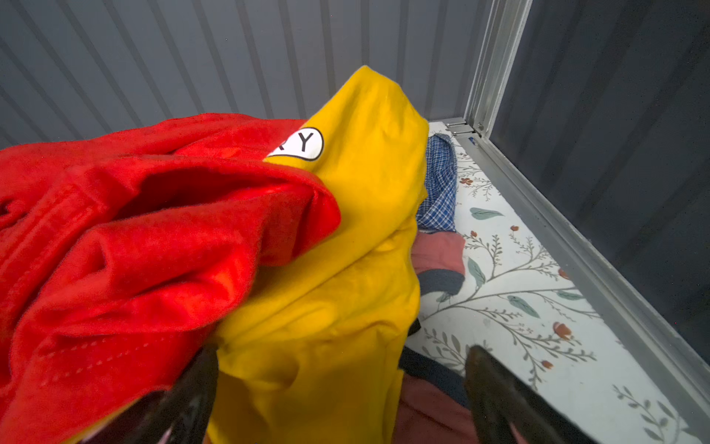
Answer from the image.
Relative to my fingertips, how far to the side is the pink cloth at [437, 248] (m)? 0.086 m right.
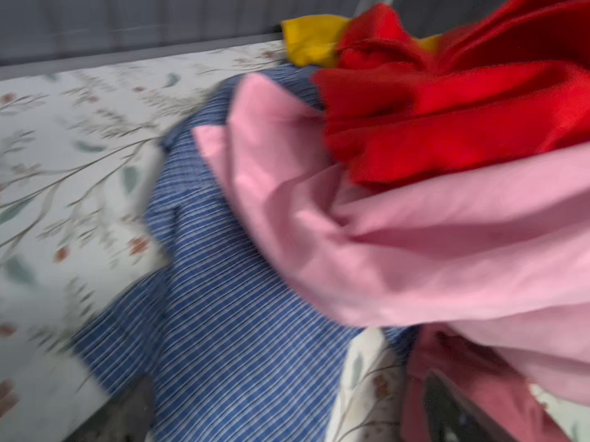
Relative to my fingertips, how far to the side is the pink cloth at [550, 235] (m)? 0.105 m right.
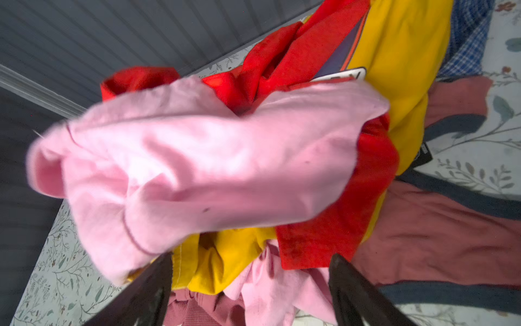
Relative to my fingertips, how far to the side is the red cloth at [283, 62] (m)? 0.038 m right.
